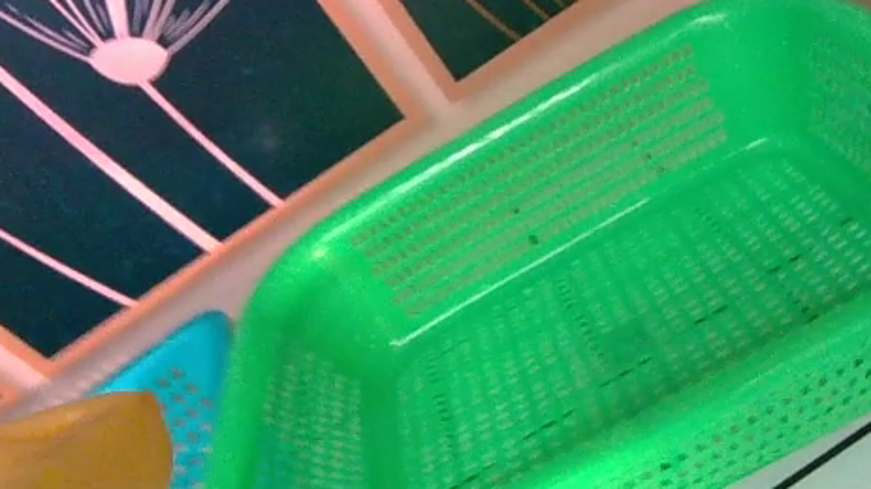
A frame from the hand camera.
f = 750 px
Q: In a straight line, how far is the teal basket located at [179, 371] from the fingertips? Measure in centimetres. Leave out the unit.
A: 43.5
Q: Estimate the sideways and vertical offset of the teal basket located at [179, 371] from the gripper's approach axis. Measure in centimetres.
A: left: 21.0, down: 25.4
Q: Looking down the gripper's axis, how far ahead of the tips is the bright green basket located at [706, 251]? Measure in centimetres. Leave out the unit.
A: 28.8
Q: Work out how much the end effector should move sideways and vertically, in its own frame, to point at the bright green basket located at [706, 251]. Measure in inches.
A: right: 4.3, down: 6.6
